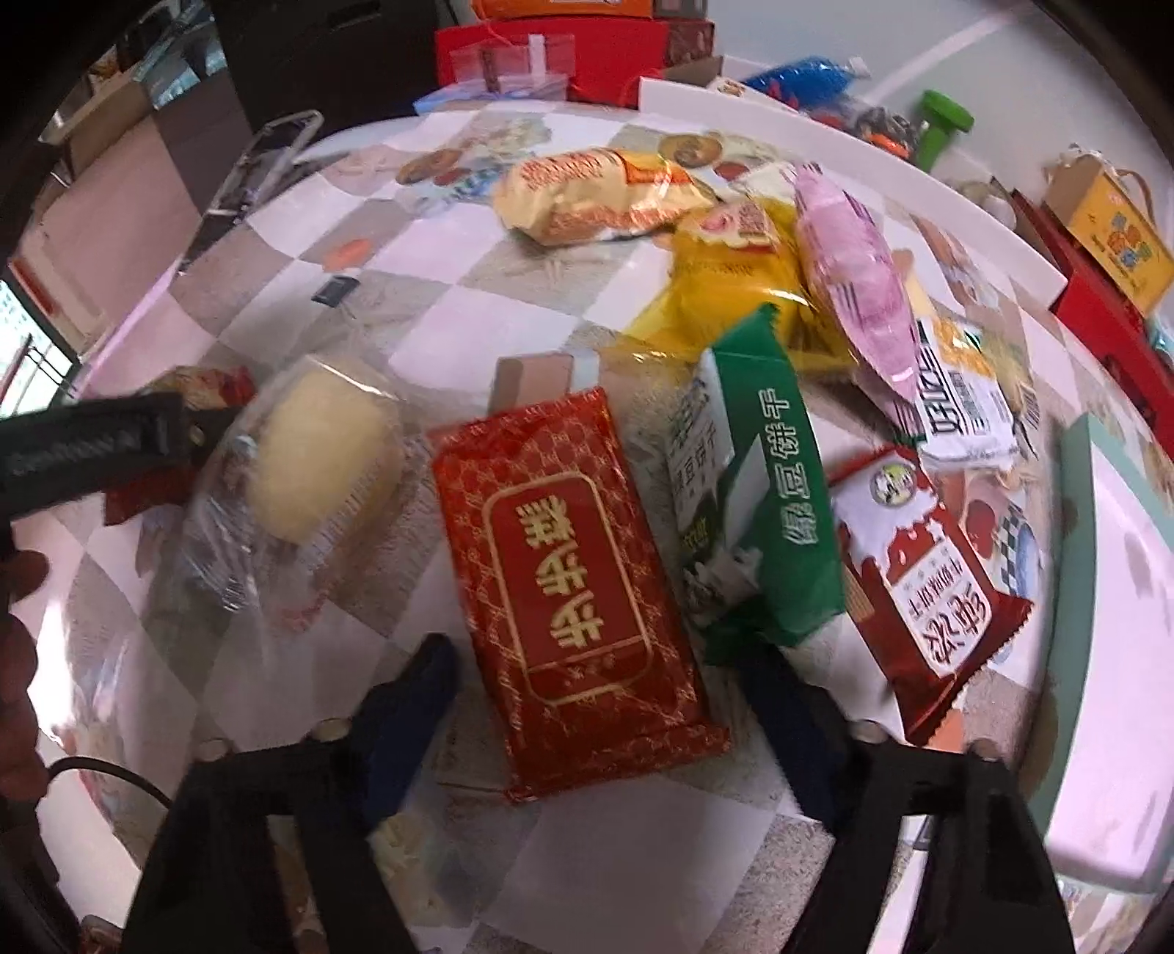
Question: Planning a pinch grasp: is the red packet at (588, 671) narrower than the 2.8 cm finger gap?
Answer: no

Question: What is the distance between the camera and the red packet at (588, 671)?
Answer: 10.8 cm

